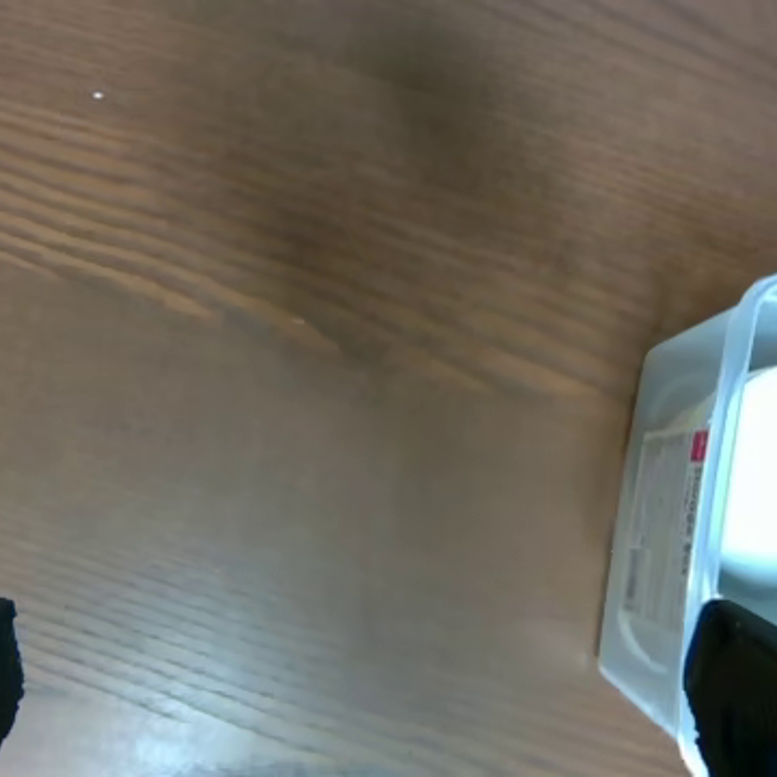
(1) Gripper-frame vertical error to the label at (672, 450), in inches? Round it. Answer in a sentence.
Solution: For the arm to point straight at the label at (672, 450), its up/down shift in the tool frame is 3 in down.
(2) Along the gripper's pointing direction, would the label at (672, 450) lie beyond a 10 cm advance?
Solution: yes
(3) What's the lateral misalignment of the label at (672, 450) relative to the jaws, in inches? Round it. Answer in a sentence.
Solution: With respect to the gripper tips, the lateral displacement of the label at (672, 450) is 5 in to the right.
